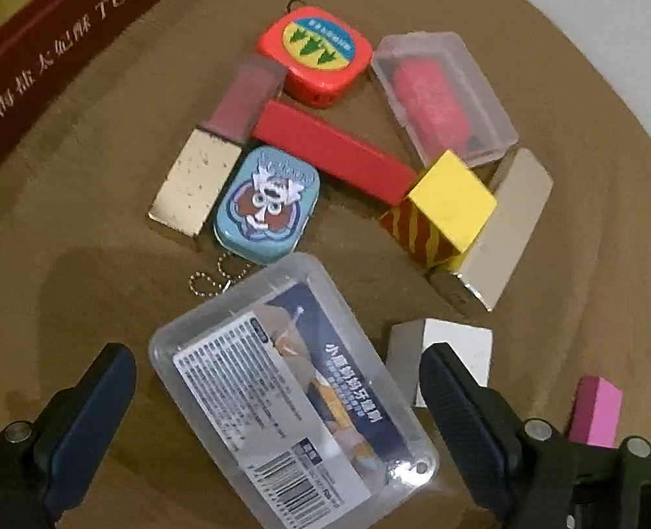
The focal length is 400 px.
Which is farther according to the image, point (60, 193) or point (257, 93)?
point (257, 93)

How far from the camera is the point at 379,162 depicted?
16.7 centimetres

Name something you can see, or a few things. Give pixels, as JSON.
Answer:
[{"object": "clear plastic box", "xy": [295, 402]}, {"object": "blue mini tin", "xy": [268, 202]}, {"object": "open red toffee tin", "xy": [85, 15]}, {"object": "white block", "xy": [460, 346]}]

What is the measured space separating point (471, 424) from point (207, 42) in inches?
7.31

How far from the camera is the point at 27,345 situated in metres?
0.12

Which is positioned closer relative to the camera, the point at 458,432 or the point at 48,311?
the point at 458,432

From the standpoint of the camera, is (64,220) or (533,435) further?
(64,220)

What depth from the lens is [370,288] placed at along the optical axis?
170 mm

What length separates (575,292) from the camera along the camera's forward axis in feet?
0.65

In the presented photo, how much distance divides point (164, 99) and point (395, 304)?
0.14 m

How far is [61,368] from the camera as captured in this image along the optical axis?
12.6 cm

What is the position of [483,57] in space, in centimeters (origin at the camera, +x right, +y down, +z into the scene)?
(10.2, -12.5, 21.2)

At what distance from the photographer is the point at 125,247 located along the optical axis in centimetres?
14.1

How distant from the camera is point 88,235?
13.7 cm

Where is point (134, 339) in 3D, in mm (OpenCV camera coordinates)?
(-71, 29, 137)

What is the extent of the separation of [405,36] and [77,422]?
0.23m

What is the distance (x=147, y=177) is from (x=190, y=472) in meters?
0.12

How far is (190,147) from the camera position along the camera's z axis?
0.503 ft
